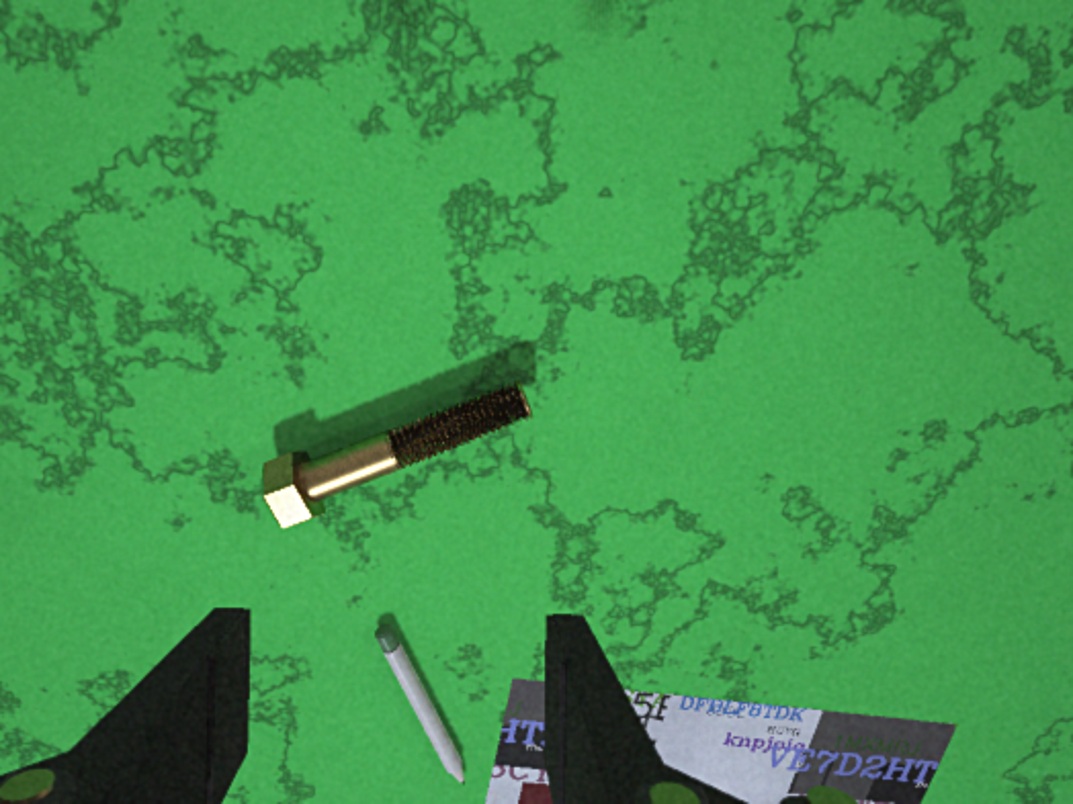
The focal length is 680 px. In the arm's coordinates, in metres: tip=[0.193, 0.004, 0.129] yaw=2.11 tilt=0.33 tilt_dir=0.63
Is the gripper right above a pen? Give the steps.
Pen: pixel (418, 700)
Spot straight below the gripper: (422, 359)
Gap right in the image ≈ -0.002 m
Gap up in the image ≈ -0.156 m
Image right, in the arm's axes = (cos(yaw), sin(yaw)) = (cos(2.11), sin(2.11)) = (-0.513, 0.858)
Image up, in the arm's axes = (-sin(yaw), cos(yaw)) = (-0.858, -0.513)
Move = gap right × image right + gap up × image up = -0.002 × (-0.513, 0.858) + (-0.156) × (-0.858, -0.513) = (0.135, 0.078) m
Target = tip + move = (0.193, 0.004) + (0.135, 0.078) = (0.328, 0.082) m
Length of the move = √(0.135² + 0.078²) = 0.156 m
Lined up (within 0.02 m)? 0.156 ≥ 0.02, so no
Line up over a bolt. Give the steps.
Bolt: pixel (383, 453)
Spot straight below the gripper: (422, 359)
Gap right in the image ≈ -0.014 m
Gap up in the image ≈ -0.029 m
Image right, in the arm's axes = (cos(yaw), sin(yaw)) = (cos(2.11), sin(2.11)) = (-0.513, 0.858)
Image up, in the arm's axes = (-sin(yaw), cos(yaw)) = (-0.858, -0.513)
Move = gap right × image right + gap up × image up = -0.014 × (-0.513, 0.858) + (-0.029) × (-0.858, -0.513) = (0.032, 0.003) m
Target = tip + move = (0.193, 0.004) + (0.032, 0.003) = (0.225, 0.007) m
Length of the move = √(0.032² + 0.003²) = 0.032 m
Lined up before the move (within 0.02 m)? 0.032 ≥ 0.02, so no
